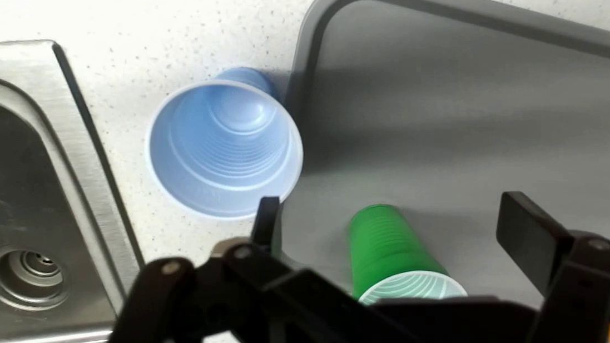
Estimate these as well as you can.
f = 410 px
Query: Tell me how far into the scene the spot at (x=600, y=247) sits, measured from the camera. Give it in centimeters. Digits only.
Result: 11.0
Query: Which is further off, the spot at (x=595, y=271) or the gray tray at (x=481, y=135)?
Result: gray tray at (x=481, y=135)
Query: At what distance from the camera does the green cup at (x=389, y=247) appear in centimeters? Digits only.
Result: 33.1
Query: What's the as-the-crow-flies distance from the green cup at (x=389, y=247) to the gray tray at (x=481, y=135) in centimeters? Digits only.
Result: 14.3
